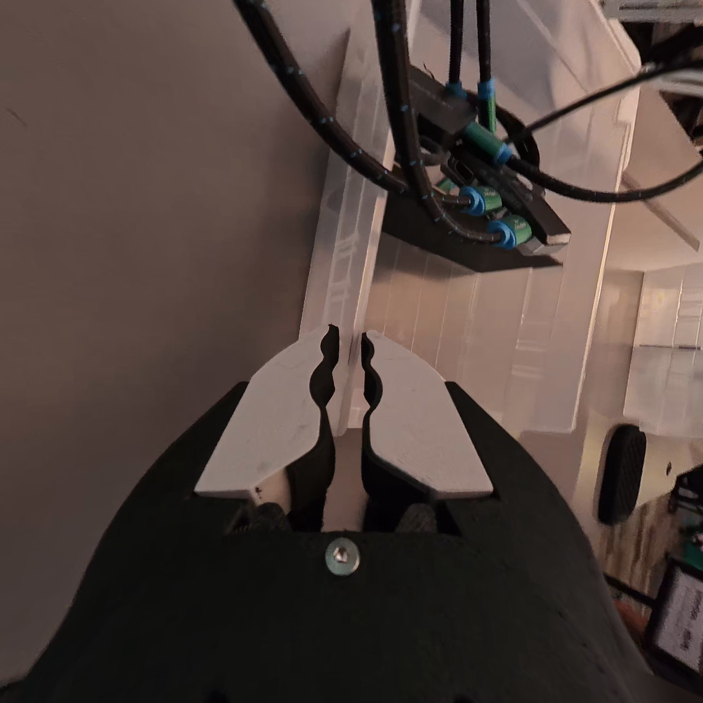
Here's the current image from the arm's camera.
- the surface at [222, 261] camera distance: 0.187 metres
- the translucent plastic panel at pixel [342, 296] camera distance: 0.148 metres
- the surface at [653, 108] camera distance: 0.480 metres
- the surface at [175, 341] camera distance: 0.178 metres
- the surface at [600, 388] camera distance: 0.487 metres
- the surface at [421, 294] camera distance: 0.251 metres
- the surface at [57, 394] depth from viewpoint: 0.154 metres
